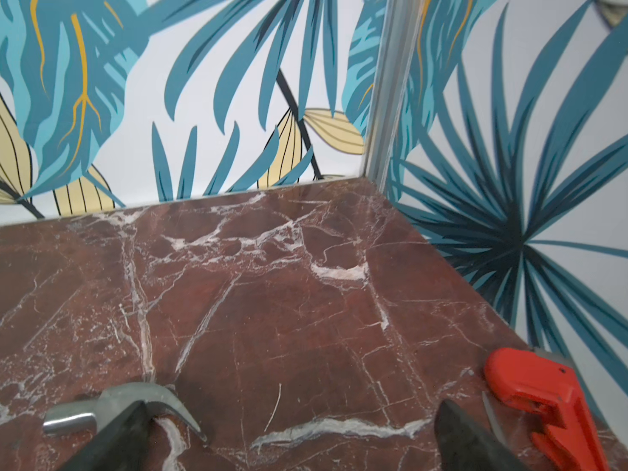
**What's the along-axis gap between the gripper tips and the red-headed wrench at (542, 398)?
A: 54.9 cm
B: 7.6 cm
C: 28.4 cm
D: 14.7 cm**
B: 7.6 cm

**Is the red-headed wrench at (542, 398) positioned to the left or right of the gripper in this frame?
A: right
B: left**
A: right

